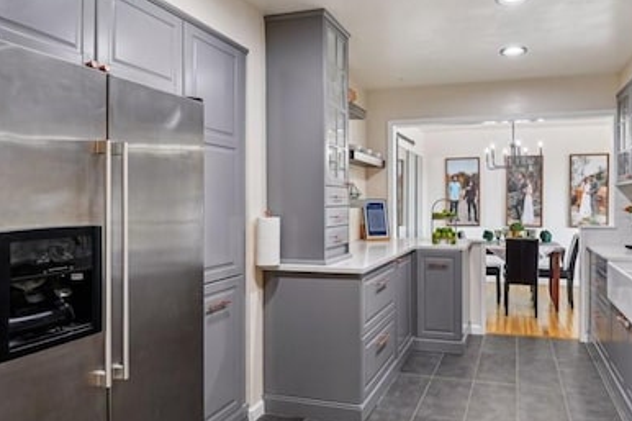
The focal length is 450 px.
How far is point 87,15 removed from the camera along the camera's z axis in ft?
6.13

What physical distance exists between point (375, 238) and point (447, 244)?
0.79 meters

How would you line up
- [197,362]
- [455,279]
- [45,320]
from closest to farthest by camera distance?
[45,320] < [197,362] < [455,279]

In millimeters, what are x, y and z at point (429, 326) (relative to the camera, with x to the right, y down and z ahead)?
(1042, 1041, 3921)

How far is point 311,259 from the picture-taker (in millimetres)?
2858

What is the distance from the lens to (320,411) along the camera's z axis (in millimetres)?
2754

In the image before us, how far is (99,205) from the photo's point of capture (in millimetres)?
1740

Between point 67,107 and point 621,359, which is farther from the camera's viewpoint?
point 621,359

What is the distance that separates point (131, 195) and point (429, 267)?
2.76m

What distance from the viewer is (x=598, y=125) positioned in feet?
20.2

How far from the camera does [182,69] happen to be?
2.31 metres

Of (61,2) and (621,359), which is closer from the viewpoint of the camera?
(61,2)

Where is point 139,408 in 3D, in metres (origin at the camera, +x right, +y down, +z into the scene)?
(-0.66, 0.77, 1.91)

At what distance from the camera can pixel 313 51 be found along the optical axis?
2839 millimetres

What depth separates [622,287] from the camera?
8.21 feet

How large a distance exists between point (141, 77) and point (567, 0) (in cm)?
235

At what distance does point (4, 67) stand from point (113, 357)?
3.33 feet

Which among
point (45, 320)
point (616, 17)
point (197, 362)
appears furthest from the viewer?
point (616, 17)

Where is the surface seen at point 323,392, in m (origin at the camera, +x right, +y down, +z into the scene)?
(0.07, 1.10, 2.76)

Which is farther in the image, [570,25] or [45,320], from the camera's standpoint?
[570,25]

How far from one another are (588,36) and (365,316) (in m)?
2.52

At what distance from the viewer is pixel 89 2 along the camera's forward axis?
1.88 m

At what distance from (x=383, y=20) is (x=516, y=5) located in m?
0.85
